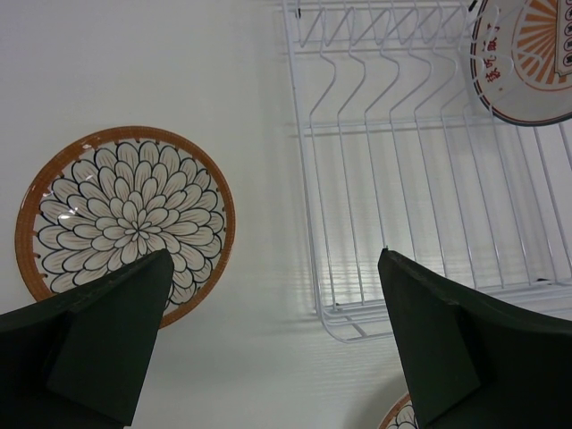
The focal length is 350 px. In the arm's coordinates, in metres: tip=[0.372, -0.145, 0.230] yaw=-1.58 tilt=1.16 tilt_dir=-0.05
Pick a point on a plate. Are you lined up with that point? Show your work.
Plate: at (128, 192)
Spot straight below the gripper: (262, 292)
Gap right in the image ≈ -0.141 m
Gap up in the image ≈ 0.102 m
Image right, in the arm's axes = (cos(yaw), sin(yaw)) = (cos(-1.58), sin(-1.58)) = (-0.009, -1.000)
Image up, in the arm's axes = (-sin(yaw), cos(yaw)) = (1.000, -0.009)
Move = gap right × image right + gap up × image up = -0.141 × (-0.009, -1.000) + 0.102 × (1.000, -0.009) = (0.103, 0.140) m
New position = tip + move = (0.372, -0.145) + (0.103, 0.140) = (0.475, -0.005) m
Length of the move = √(0.103² + 0.140²) = 0.174 m
Lined up (within 0.02 m)? 0.174 ≥ 0.02, so no
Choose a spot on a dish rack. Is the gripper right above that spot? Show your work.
Dish rack: at (414, 170)
Spot straight below the gripper: (262, 292)
Gap right in the image ≈ 0.174 m
Gap up in the image ≈ 0.138 m
Image right, in the arm's axes = (cos(yaw), sin(yaw)) = (cos(-1.58), sin(-1.58)) = (-0.009, -1.000)
Image up, in the arm's axes = (-sin(yaw), cos(yaw)) = (1.000, -0.009)
Move = gap right × image right + gap up × image up = 0.174 × (-0.009, -1.000) + 0.138 × (1.000, -0.009) = (0.136, -0.175) m
New position = tip + move = (0.372, -0.145) + (0.136, -0.175) = (0.508, -0.320) m
Length of the move = √(0.136² + (-0.175)²) = 0.222 m
Lined up (within 0.02 m)? 0.222 ≥ 0.02, so no
